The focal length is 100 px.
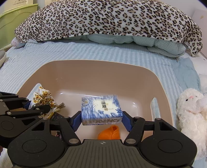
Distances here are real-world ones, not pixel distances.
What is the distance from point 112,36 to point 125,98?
424 millimetres

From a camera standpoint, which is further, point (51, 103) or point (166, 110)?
point (51, 103)

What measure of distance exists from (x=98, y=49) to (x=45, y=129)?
513mm

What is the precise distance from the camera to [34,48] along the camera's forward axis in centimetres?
54.7

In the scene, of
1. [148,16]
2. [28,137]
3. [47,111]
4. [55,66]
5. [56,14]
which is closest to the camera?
[28,137]

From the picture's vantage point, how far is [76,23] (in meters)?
0.472

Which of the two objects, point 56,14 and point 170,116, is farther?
point 56,14

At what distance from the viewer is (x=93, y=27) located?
0.474 m

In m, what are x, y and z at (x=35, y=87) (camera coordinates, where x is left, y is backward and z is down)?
(0.177, -0.208, -0.008)

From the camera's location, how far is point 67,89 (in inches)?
11.65

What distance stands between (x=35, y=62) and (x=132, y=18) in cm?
57.4

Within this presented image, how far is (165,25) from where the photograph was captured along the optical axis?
0.355 m

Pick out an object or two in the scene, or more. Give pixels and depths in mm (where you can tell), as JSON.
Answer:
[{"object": "tan plastic basin", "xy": [90, 72], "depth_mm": 246}, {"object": "white plush toy", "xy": [191, 110]}, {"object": "leopard-print blanket", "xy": [103, 19], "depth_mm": 426}, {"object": "blue-and-white tissue pack", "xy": [101, 110], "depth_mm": 129}]

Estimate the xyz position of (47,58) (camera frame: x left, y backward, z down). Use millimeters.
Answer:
(299, -441, -175)

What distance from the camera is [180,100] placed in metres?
0.241

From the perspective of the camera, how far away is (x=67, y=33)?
20.66 inches

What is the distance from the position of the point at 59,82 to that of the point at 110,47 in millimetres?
387

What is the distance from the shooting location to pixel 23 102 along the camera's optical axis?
13.6 cm
